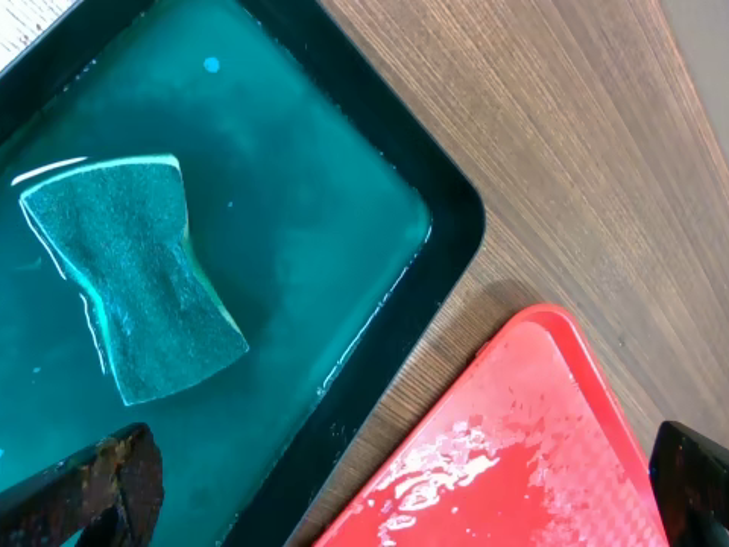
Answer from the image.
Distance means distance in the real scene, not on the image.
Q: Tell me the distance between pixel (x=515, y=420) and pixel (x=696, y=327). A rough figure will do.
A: I'd say 0.24 meters.
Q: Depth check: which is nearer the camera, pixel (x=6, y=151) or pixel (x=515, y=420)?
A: It's pixel (x=6, y=151).
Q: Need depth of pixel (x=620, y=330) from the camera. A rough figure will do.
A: 0.38 meters from the camera.
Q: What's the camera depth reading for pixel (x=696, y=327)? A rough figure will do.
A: Pixel (x=696, y=327) sits about 0.44 meters away.
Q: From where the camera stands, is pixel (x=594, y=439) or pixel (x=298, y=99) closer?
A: Pixel (x=298, y=99) is closer to the camera.
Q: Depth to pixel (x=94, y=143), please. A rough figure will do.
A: It's 0.21 meters away.
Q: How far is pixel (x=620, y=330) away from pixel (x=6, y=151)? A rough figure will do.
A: My estimate is 0.40 meters.
